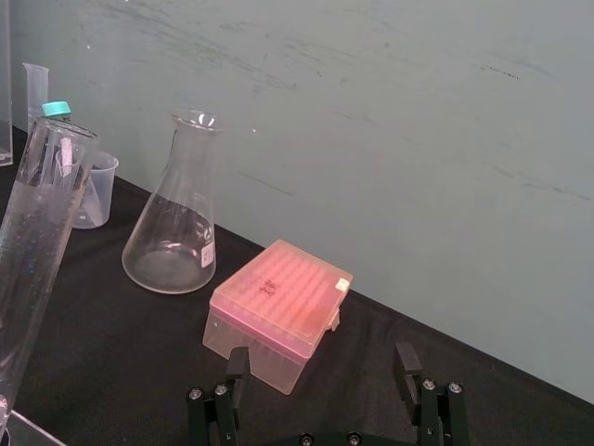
> Work out how far point <151, 330> is from point <277, 150>.
a. 8.0 inches b. 5.4 inches c. 11.9 inches d. 17.8 inches
d
> What distance separates point <492, 229> from point <308, 162>?
a. 6.6 inches b. 25.0 inches c. 12.9 inches
c
> Need the farther of point <120, 56> and point <492, 229> from the camera.
a. point <120, 56> b. point <492, 229>
a
> How far apart are point <120, 56> and point <332, 289> in real space, point to point?
a. 17.0 inches b. 42.1 inches c. 66.2 inches d. 26.8 inches
d
> Okay, how far behind point <151, 330> does point <277, 150> sit?
a. 1.9 inches b. 3.8 inches c. 7.6 inches d. 15.2 inches
d
> Quick one: depth of point <316, 31>?
a. 22.9 inches b. 48.1 inches
a
> Which is nearer to us in this shot, point <308, 162> or point <332, 289>?
a. point <332, 289> b. point <308, 162>
a
